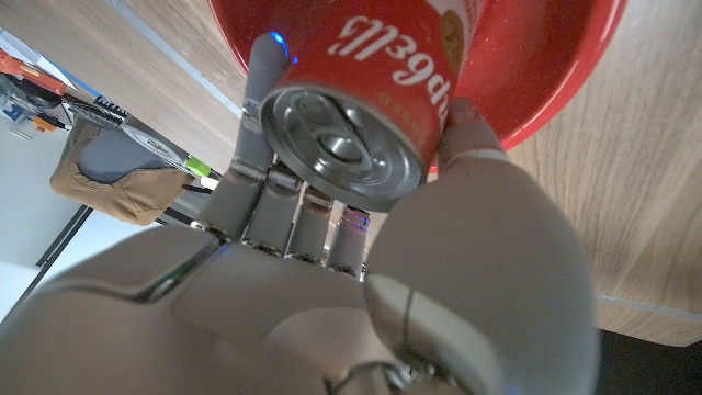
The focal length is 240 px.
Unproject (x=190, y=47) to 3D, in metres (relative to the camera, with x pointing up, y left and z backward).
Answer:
(0.133, 0.144, -0.224)

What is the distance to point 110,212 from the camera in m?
1.271

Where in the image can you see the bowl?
(559, 76)

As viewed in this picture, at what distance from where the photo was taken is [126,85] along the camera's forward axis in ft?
1.077

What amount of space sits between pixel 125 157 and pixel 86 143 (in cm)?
14.1

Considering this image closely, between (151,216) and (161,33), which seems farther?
(151,216)

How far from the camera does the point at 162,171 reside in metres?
1.362

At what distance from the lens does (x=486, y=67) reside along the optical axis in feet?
0.443

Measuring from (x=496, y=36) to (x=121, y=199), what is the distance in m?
1.692

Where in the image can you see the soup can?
(368,104)

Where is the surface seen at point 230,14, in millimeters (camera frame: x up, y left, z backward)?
(88, 58, -123)

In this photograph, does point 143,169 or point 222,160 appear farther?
point 143,169

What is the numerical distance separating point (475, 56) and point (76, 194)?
169.2 cm

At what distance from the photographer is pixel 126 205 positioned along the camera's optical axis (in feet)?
4.226

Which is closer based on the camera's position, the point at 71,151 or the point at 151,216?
the point at 71,151

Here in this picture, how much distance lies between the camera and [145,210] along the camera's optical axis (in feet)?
4.391

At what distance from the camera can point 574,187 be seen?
0.205 metres

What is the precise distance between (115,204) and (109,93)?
1234 mm

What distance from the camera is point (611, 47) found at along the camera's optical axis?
121 mm
